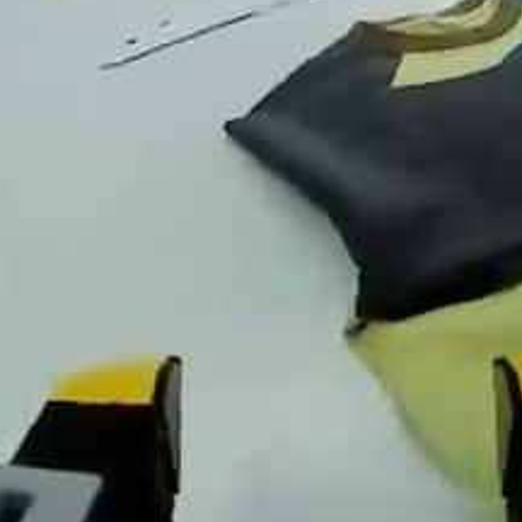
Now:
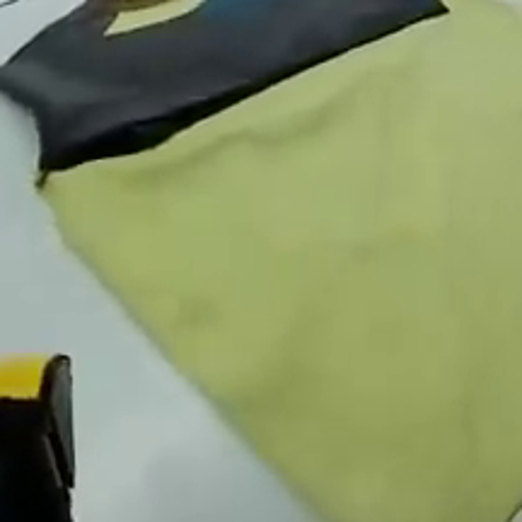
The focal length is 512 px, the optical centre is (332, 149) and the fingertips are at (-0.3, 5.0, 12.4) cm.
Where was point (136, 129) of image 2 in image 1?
[498, 264]
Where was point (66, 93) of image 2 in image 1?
[366, 180]
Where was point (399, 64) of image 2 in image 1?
out of view
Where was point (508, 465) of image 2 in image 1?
out of view
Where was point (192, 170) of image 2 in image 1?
out of view
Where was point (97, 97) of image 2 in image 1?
[420, 197]
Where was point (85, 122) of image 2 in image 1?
[425, 245]
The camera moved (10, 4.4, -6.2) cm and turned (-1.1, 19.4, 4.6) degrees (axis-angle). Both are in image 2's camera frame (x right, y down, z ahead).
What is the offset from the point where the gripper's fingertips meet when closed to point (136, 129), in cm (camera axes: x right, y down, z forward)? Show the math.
Match in image 1: (498, 264)
Lens distortion: too large to triangulate
Depth by eye ≈ 24.4 cm
Right of the camera ≈ -9.9 cm
Down from the camera ≈ -1.0 cm
From the fingertips = (right, down, depth) - fingertips = (-9.9, -1.0, 24.4) - (-0.3, 5.0, 12.4) = (-9.6, -6.0, 12.0) cm
Between the fingers? no
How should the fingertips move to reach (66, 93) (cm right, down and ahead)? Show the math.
Match in image 1: (366, 180)
Lens distortion: too large to triangulate
Depth by eye ≈ 27.4 cm
Right of the camera ≈ -15.8 cm
Down from the camera ≈ -3.4 cm
From the fingertips = (right, down, depth) - fingertips = (-15.8, -3.4, 27.4) - (-0.3, 5.0, 12.4) = (-15.5, -8.4, 15.0) cm
Between the fingers? no
